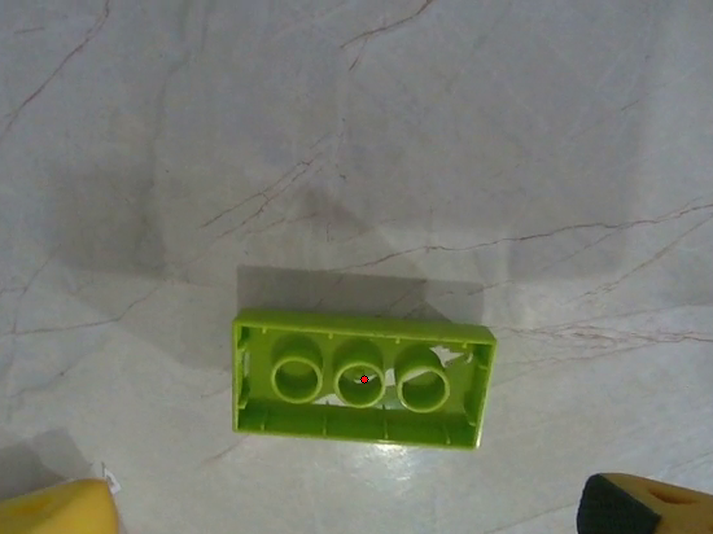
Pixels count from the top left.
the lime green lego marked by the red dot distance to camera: 0.133 m
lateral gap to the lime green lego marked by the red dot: 0.005 m to the right
